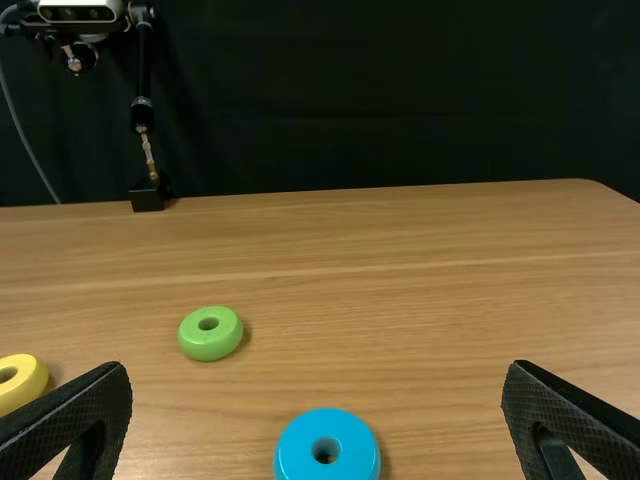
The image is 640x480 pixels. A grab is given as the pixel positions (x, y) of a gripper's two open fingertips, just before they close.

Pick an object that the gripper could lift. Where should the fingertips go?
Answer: [[167, 351], [255, 327]]

